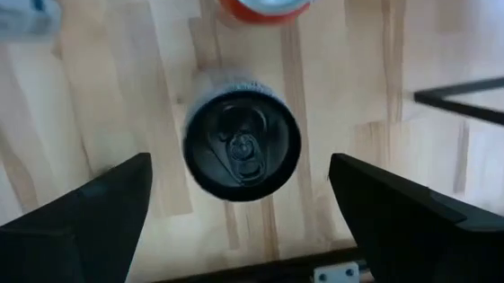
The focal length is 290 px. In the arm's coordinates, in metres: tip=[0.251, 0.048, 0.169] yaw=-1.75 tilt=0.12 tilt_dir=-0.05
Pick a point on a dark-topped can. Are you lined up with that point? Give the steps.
Dark-topped can: at (242, 146)
Where the gripper would land: (245, 145)
Gap right in the picture ≈ -0.001 m
Gap up in the picture ≈ -0.001 m
Picture right, in the arm's axes = (cos(yaw), sin(yaw)) = (cos(-1.75), sin(-1.75)) = (-0.178, -0.984)
Picture up, in the arm's axes = (-sin(yaw), cos(yaw)) = (0.984, -0.178)
Move = gap right · picture right + gap up · picture up = -0.001 · (-0.178, -0.984) + (-0.001) · (0.984, -0.178) = (-0.001, 0.001) m
New position = tip + move = (0.251, 0.048) + (-0.001, 0.001) = (0.250, 0.049) m
Distance to move = √((-0.001)² + 0.001²) = 0.001 m
Lined up (within 0.02 m)? 0.001 < 0.02, so yes
